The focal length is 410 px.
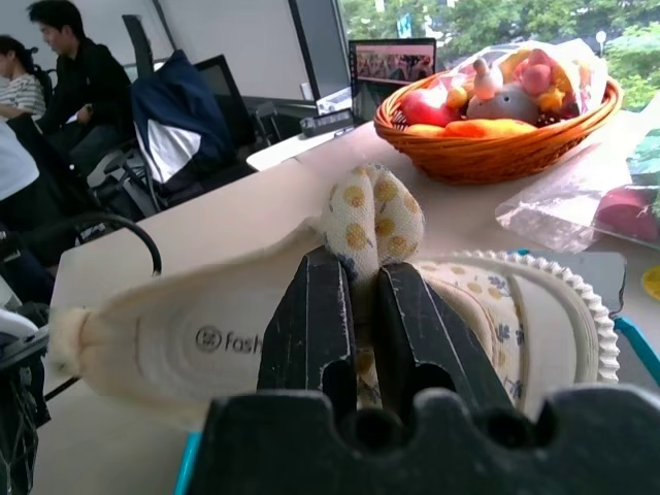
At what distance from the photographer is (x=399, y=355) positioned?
6.7cm

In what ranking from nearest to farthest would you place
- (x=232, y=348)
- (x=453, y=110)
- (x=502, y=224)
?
(x=232, y=348) → (x=502, y=224) → (x=453, y=110)

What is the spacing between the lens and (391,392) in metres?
0.07

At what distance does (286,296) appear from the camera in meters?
0.08

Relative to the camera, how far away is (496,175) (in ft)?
1.46

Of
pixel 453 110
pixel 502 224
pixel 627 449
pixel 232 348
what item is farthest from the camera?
pixel 453 110

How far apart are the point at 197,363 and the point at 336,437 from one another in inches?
4.10

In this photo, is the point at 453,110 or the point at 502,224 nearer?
the point at 502,224

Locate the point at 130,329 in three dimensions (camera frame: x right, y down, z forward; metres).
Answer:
(-0.072, 0.031, 0.150)

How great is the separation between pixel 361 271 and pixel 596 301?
0.14 meters

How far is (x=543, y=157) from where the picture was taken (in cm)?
41.3

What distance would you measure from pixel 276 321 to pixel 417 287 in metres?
0.03

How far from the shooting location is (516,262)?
0.19 metres

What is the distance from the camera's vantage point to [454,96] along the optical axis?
52.2cm

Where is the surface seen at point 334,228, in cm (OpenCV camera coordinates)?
(0.2, -0.4, 9.2)

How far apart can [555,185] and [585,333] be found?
0.26 metres

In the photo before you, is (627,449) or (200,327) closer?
(627,449)

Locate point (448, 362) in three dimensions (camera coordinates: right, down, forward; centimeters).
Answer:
(2.0, 1.9, 6.5)

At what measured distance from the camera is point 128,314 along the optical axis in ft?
0.50

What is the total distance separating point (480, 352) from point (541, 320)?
0.12 meters

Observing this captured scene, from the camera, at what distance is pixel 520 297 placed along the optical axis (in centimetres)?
17.2

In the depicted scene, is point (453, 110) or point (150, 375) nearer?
point (150, 375)
